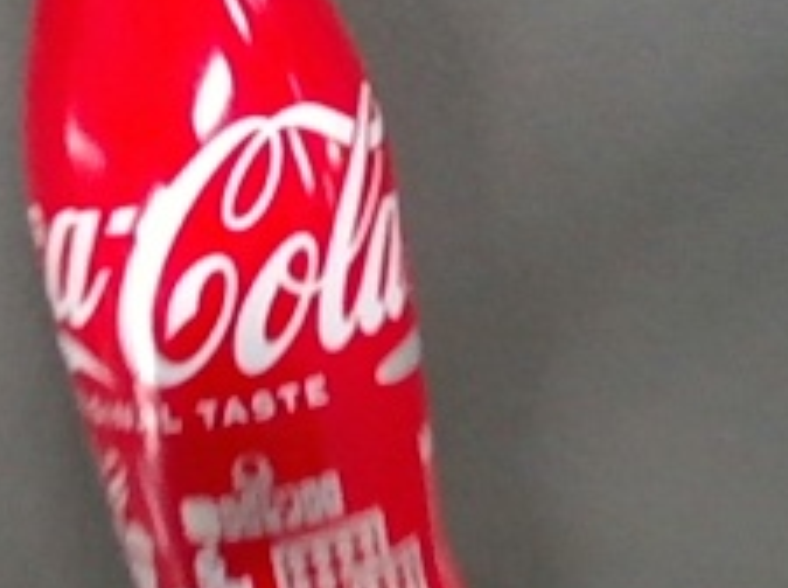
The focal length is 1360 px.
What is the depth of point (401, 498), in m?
0.179
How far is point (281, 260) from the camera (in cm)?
16.4
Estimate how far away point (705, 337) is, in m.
0.229
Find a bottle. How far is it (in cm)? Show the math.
Position in the image: (211, 159)
Opposite edges: (38, 254), (394, 192)
Apparent size = sqrt((394 - 38)^2 + (254 - 192)^2) = 361 px
Actual size: about 4.6 cm
Depth = focal length * actual size / apparent size = 1360 * 4.6 / 361 = 17.3 cm
